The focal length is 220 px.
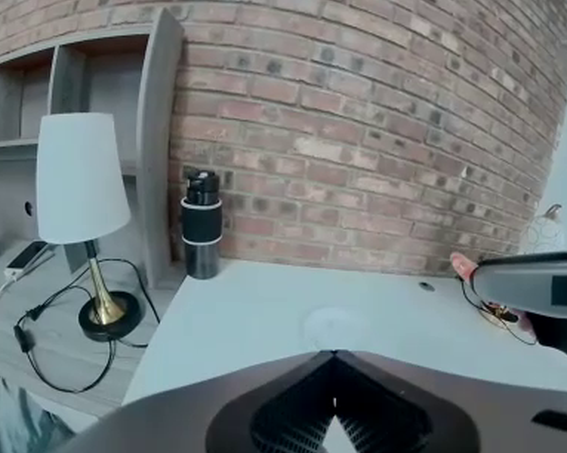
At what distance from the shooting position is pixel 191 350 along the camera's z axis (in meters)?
0.353

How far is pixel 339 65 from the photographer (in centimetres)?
47.5

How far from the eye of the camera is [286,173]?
0.573 meters

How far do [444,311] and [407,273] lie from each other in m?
0.202

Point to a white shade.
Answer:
(85, 173)

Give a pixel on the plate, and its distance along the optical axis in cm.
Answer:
(332, 319), 45.7 cm

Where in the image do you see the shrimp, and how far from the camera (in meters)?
[461,265], 0.139 meters

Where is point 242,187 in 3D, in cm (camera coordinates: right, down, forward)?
(-10.8, -10.1, 58.5)

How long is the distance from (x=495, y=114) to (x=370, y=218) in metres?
0.555

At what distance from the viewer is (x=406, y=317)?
0.480 m

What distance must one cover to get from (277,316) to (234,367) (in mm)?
152

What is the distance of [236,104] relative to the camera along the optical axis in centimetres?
51.2

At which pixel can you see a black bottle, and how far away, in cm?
(203,227), 49.1 cm

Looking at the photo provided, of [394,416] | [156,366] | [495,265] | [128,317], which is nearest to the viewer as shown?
[394,416]

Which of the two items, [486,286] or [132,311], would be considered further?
[132,311]

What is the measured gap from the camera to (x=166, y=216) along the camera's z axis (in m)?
0.573

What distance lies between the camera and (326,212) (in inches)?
24.00

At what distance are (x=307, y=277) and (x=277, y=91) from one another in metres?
0.486

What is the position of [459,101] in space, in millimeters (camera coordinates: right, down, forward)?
(490, -384, 484)

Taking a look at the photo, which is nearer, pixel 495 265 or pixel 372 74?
pixel 495 265

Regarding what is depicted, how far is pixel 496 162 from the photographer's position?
1.775 ft
